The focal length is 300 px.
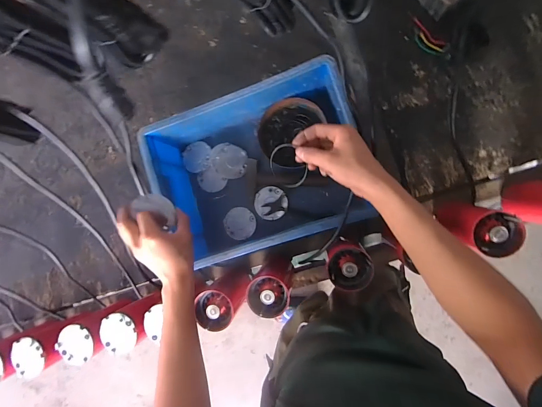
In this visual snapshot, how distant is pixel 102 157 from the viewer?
2.562 ft

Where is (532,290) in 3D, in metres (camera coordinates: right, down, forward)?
(1.146, 0.383, 1.331)

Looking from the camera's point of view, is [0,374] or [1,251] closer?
[0,374]

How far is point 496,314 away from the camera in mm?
350

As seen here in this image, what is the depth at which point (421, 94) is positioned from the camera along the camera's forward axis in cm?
64.7

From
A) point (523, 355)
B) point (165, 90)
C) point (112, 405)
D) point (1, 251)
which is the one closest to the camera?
point (523, 355)

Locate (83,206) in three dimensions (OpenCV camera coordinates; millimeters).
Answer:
(-494, 7, 802)

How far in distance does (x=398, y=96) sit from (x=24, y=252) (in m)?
1.01

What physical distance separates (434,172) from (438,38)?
286 mm

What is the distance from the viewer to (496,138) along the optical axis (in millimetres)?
631

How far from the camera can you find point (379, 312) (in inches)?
20.88

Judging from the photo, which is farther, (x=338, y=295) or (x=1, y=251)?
(x=1, y=251)

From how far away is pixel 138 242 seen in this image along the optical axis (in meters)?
0.46

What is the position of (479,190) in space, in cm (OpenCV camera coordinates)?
(43.2, -2.7, 63.0)

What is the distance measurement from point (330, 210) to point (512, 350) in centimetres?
40.8

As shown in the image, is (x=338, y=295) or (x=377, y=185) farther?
(x=338, y=295)

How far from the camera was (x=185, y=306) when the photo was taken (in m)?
0.47

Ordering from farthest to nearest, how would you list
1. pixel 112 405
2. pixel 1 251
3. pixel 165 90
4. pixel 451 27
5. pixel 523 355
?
pixel 112 405, pixel 1 251, pixel 165 90, pixel 451 27, pixel 523 355

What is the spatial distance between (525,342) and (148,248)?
491mm

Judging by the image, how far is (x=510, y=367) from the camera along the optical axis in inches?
13.30

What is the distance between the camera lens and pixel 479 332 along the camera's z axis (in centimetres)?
36.5

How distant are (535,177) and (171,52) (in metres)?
0.86

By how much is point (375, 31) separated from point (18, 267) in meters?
1.09
